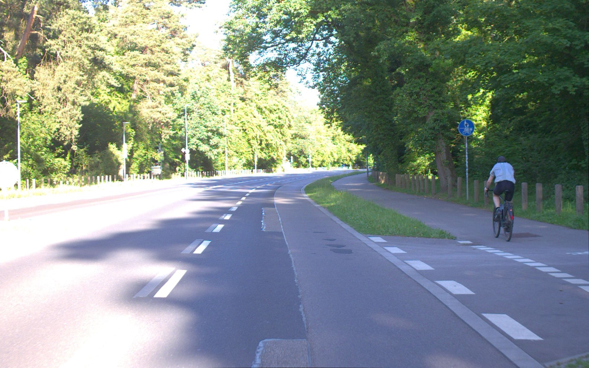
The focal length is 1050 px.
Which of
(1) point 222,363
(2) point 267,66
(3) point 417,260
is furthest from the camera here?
(2) point 267,66

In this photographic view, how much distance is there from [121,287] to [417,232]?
1107 centimetres

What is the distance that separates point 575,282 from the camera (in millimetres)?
13560

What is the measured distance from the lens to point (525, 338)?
30.6 feet

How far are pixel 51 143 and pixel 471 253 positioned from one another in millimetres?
51877

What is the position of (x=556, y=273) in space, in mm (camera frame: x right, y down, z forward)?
(3647, 1277, 14527)

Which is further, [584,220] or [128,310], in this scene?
[584,220]

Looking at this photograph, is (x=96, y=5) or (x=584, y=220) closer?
(x=584, y=220)

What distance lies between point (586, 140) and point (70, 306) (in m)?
24.4

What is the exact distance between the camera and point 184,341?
9.18 metres

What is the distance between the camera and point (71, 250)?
725 inches

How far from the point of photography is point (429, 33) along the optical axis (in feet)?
140

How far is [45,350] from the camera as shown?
867 cm

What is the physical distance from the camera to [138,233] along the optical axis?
77.4ft

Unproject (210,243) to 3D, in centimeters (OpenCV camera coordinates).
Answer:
(-158, 122, 2039)

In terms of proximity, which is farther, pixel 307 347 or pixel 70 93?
pixel 70 93

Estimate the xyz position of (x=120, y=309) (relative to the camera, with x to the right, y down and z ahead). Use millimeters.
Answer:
(-1796, 1339, 10950)

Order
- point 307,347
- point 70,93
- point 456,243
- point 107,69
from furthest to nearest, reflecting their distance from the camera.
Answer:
point 70,93 → point 107,69 → point 456,243 → point 307,347

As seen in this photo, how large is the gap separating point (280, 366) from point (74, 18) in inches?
2443

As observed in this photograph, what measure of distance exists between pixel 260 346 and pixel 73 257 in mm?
8855

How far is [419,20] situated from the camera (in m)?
42.7

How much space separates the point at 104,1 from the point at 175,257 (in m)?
51.4

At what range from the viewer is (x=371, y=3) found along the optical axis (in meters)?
43.6
